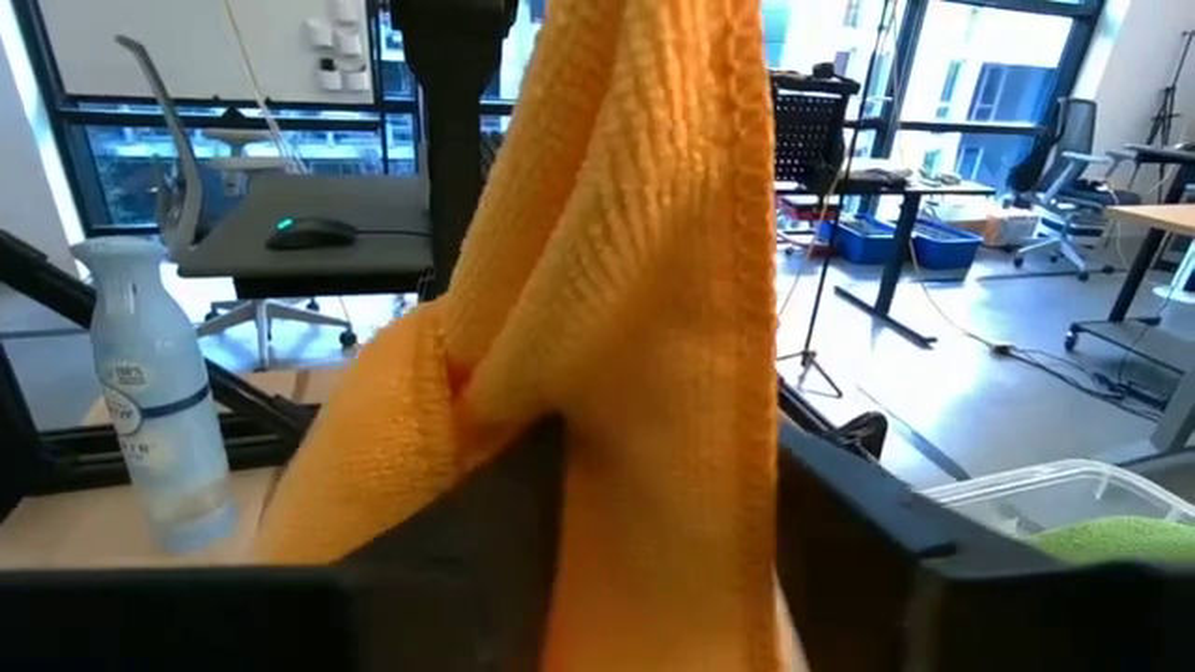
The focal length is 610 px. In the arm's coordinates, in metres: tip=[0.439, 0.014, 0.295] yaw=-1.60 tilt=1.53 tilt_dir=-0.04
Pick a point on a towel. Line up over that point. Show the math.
Towel: at (635, 280)
Where the gripper would land: (670, 441)
Error right in the image ≈ -0.009 m
Error up in the image ≈ -0.008 m (measured in the arm's xy plane; from this camera angle, the point appears above the landing spot)
Image right, in the arm's axes = (cos(yaw), sin(yaw)) = (cos(-1.60), sin(-1.60)) = (-0.029, -1.000)
Image up, in the arm's axes = (-sin(yaw), cos(yaw)) = (1.000, -0.029)
Move = error right × image right + error up × image up = -0.009 × (-0.029, -1.000) + (-0.008) × (1.000, -0.029) = (-0.008, 0.009) m
New position = tip + move = (0.439, 0.014) + (-0.008, 0.009) = (0.431, 0.023) m
Distance to move = √((-0.008)² + 0.009²) = 0.012 m
Lined up already (within 0.02 m)? 0.012 < 0.02, so yes
